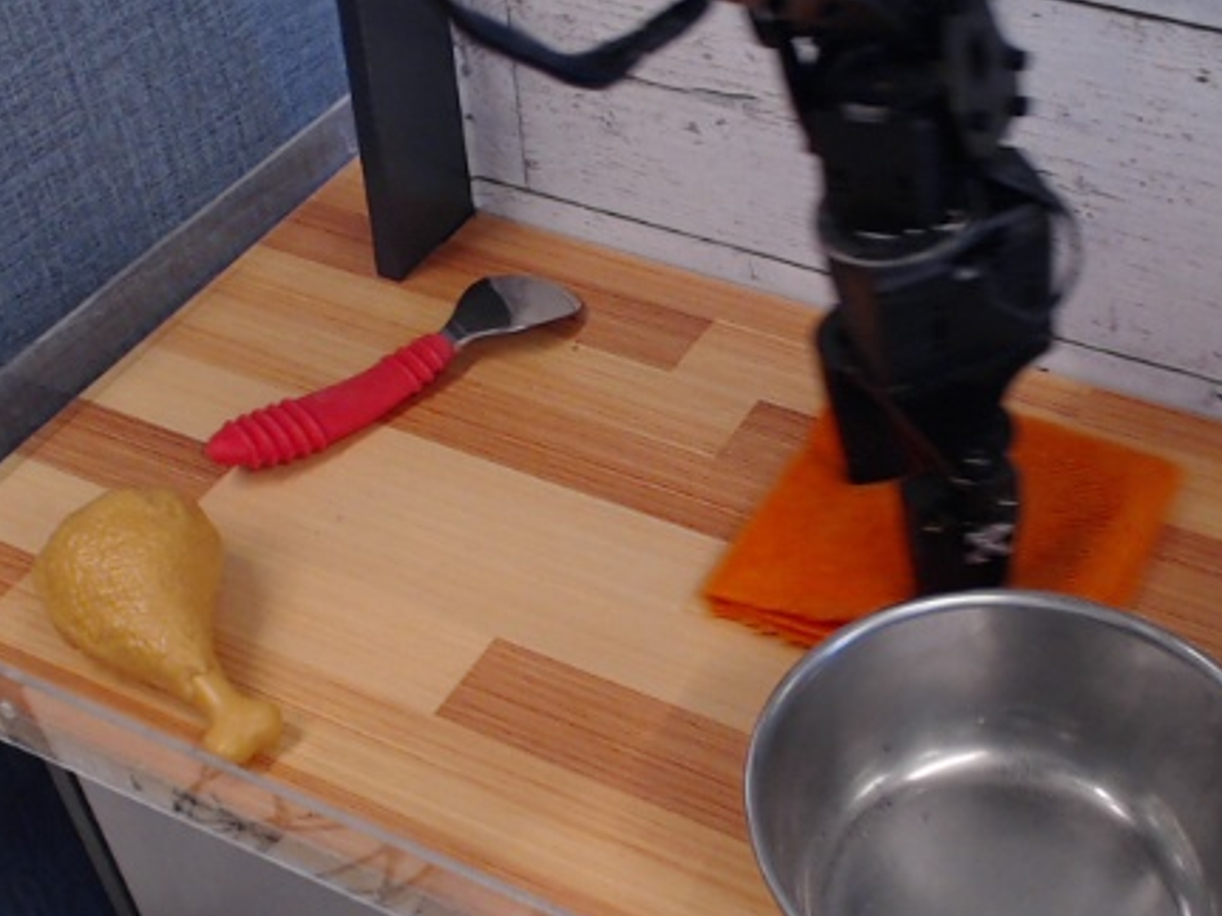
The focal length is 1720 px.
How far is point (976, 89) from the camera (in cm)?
39.1
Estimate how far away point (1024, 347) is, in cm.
44.4
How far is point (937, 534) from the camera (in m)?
0.442
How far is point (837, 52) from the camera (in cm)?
41.8
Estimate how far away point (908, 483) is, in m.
0.439
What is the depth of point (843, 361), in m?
0.483
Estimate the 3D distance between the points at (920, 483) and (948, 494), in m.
0.008
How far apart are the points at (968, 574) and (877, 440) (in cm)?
5.8
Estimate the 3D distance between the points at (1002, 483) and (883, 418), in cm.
7.2
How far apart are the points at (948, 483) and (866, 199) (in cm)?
7.4
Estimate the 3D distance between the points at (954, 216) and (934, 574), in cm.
9.6
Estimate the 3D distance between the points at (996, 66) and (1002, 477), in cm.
10.0
